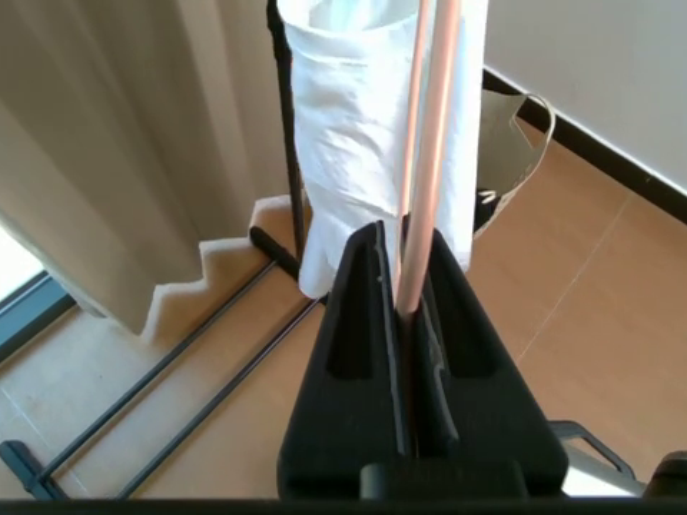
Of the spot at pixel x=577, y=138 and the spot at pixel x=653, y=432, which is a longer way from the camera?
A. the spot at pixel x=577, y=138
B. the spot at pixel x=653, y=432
A

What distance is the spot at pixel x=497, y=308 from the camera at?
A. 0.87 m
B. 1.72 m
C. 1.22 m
C

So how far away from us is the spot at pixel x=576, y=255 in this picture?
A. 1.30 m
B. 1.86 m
A

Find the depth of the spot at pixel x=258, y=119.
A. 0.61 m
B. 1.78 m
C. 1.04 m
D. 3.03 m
C

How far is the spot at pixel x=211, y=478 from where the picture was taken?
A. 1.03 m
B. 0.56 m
A

